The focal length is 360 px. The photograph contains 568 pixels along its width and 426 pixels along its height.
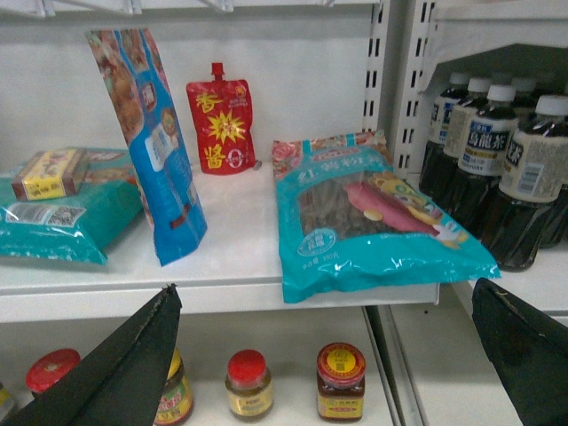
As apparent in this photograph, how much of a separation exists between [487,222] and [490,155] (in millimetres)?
88

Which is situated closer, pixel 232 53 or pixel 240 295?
pixel 240 295

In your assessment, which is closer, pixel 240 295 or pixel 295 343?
pixel 240 295

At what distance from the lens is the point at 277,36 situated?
570 millimetres

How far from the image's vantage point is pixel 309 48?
0.581 meters

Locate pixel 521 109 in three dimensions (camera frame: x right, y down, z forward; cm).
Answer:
(32.7, -16.0, 50.3)

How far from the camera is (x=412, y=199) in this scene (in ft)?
1.454

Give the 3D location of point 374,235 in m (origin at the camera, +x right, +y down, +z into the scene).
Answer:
(0.082, 0.014, 0.357)

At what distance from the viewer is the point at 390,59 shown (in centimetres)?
62.1

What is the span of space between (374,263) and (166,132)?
26.0 centimetres

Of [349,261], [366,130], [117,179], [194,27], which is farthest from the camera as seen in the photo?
[366,130]

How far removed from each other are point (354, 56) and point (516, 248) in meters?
0.387

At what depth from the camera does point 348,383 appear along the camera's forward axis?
1.633 ft

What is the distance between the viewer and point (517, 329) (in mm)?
83

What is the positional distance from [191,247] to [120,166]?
192mm

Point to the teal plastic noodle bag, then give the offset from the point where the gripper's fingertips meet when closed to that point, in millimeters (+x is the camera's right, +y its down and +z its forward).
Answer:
(368, 217), offset (74, -27, 282)

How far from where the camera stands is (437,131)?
0.600m

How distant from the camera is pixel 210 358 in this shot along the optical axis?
25.86 inches
